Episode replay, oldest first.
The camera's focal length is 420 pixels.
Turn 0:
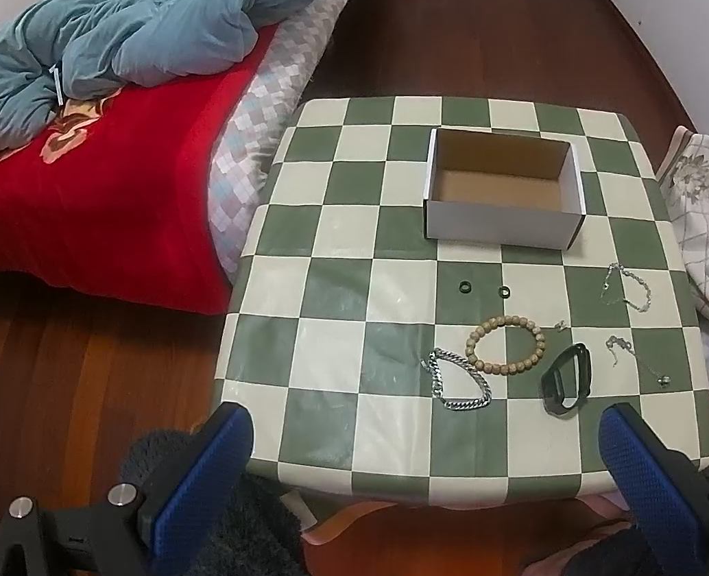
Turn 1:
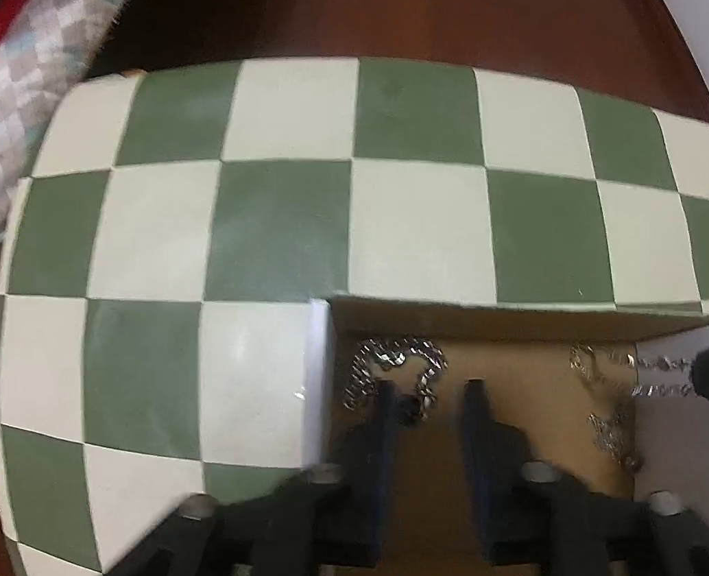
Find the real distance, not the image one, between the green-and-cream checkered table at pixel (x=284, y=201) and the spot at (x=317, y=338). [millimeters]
about 109 mm
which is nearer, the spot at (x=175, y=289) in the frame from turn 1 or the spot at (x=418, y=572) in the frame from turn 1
the spot at (x=418, y=572) in the frame from turn 1
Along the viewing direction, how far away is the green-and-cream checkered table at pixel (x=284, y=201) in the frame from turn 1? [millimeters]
about 220 mm
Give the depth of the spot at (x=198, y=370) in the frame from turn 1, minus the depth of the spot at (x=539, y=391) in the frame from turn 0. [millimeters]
-191 mm
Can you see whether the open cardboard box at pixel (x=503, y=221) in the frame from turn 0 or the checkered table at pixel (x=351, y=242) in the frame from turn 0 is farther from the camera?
the checkered table
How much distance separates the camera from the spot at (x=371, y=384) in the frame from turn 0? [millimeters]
about 426 mm
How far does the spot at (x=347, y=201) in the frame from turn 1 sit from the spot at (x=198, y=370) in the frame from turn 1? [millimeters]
about 116 mm
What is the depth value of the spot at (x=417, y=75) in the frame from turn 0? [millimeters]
about 1375 mm
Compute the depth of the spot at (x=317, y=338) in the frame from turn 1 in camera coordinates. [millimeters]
about 133 mm
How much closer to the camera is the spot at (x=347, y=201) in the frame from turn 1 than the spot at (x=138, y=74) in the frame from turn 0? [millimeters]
456 mm
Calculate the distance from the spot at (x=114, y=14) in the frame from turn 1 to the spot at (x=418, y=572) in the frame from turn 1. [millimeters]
about 530 mm
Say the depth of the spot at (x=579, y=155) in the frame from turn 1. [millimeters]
about 230 mm
